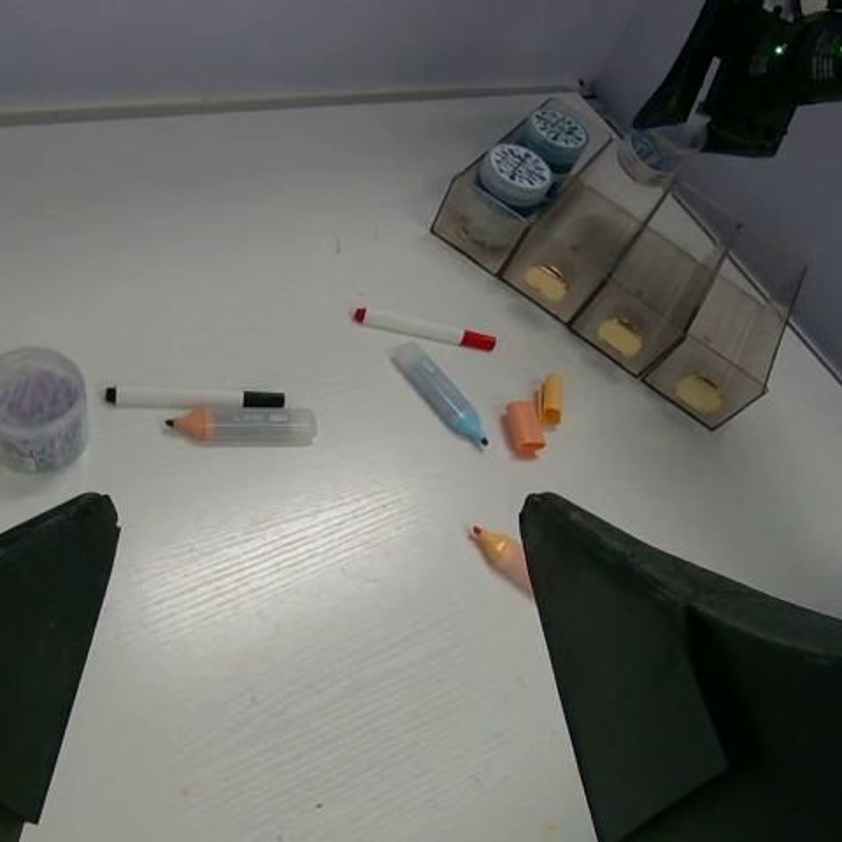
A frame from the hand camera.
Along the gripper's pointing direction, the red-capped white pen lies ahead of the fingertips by 13 inches.
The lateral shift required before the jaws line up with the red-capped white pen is 3 inches to the right.
